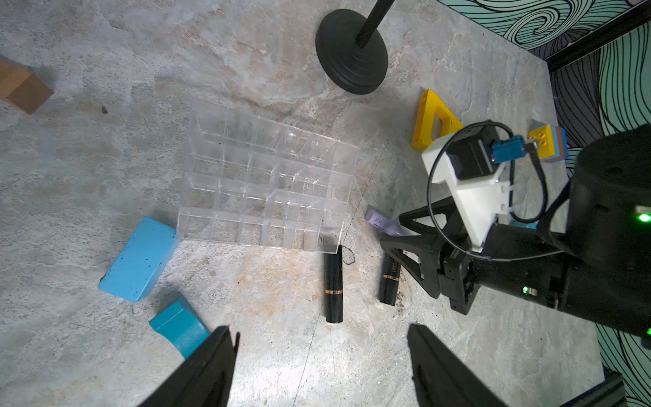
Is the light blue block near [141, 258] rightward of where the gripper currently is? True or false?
false
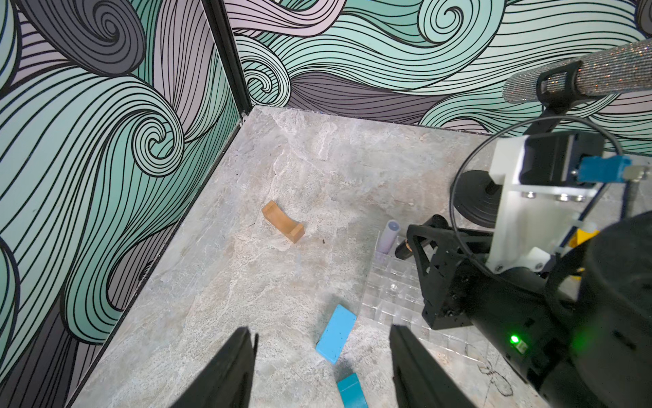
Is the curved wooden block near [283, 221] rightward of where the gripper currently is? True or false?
false
